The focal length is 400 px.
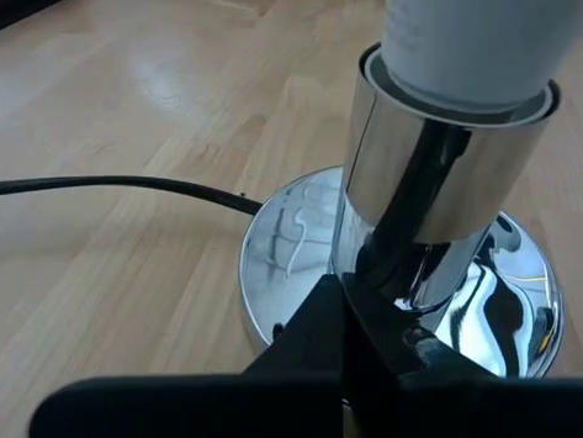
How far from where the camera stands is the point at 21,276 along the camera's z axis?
0.460ft

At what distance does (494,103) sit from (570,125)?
20.1cm

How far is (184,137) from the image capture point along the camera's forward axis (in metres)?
0.199

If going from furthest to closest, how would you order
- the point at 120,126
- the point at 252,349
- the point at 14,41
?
the point at 14,41
the point at 120,126
the point at 252,349

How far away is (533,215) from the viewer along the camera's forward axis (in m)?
0.167

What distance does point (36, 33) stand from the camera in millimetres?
278

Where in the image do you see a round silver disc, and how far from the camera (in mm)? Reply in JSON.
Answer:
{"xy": [289, 244], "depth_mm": 132}

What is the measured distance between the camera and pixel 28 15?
303 mm

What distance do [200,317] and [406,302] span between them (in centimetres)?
6.7

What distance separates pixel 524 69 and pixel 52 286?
5.83 inches

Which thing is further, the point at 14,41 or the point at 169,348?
the point at 14,41

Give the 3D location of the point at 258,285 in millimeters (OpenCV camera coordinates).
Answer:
(-10, 20, 122)

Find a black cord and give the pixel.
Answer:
(91, 181)

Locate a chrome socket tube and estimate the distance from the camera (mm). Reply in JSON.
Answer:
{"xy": [436, 158], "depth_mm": 69}

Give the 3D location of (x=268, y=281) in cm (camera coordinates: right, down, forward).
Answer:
(-0.7, 1.9, 12.3)

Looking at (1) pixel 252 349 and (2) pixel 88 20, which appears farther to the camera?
(2) pixel 88 20

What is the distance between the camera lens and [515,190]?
0.178 meters

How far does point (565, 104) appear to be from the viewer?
0.767ft

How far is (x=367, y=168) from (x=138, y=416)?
5.9 centimetres

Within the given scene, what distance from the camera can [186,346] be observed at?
0.123 meters
